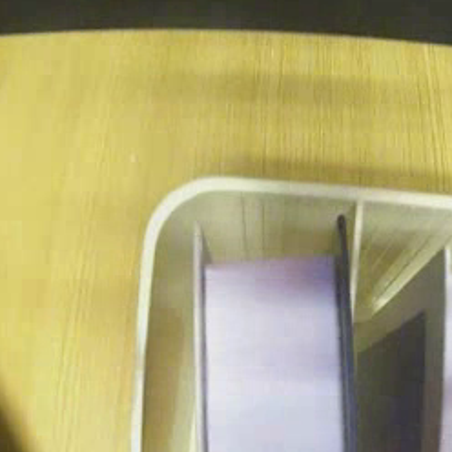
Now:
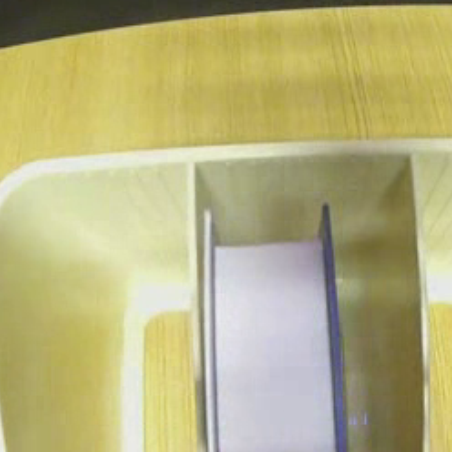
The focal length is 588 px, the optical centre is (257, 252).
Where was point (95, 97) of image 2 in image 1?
[189, 97]
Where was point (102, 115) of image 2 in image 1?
[195, 117]
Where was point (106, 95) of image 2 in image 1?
[200, 97]
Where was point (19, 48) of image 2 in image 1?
[111, 35]
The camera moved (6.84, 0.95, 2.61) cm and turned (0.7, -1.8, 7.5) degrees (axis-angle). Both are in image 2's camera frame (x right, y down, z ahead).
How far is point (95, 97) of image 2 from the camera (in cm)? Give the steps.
Match in image 1: (189, 97)
Lens distortion: too large to triangulate
Estimated depth ≈ 43.1 cm
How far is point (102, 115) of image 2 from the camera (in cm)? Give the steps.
Match in image 1: (195, 117)
Lens distortion: too large to triangulate
Estimated depth ≈ 42.6 cm
